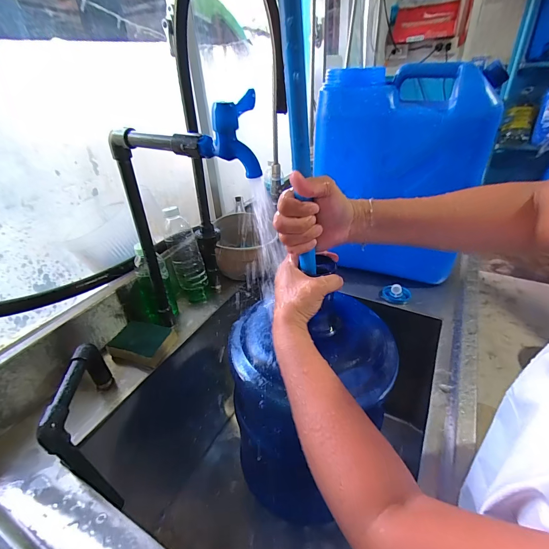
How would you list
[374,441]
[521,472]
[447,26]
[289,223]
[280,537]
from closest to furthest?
[521,472], [374,441], [289,223], [280,537], [447,26]

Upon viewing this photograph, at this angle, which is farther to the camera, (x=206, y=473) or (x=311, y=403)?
(x=206, y=473)

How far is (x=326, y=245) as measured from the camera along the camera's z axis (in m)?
0.391

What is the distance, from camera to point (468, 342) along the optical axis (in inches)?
21.83

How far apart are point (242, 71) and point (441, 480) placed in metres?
1.056

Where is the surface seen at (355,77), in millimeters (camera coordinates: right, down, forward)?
(151, -367, 584)

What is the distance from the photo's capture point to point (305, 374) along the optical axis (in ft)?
1.066

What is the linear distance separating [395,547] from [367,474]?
4.8cm

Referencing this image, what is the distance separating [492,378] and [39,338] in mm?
1791

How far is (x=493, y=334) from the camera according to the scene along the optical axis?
1.756m

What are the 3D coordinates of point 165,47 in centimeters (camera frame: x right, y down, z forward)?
(-23.8, -49.3, 68.2)

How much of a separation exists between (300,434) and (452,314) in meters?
0.466

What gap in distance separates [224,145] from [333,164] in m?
0.336

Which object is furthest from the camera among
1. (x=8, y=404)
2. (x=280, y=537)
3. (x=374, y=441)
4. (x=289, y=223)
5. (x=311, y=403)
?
(x=280, y=537)

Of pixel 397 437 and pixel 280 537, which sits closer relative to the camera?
pixel 280 537

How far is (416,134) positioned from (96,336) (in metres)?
0.674

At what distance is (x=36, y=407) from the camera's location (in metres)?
0.497

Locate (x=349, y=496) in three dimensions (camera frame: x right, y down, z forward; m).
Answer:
(0.057, 0.169, 0.240)

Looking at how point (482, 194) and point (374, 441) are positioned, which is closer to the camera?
point (374, 441)

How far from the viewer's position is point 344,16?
5.051 ft

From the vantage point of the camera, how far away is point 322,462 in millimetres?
267

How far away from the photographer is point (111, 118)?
72.2 centimetres

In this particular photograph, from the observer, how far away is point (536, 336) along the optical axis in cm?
169.0
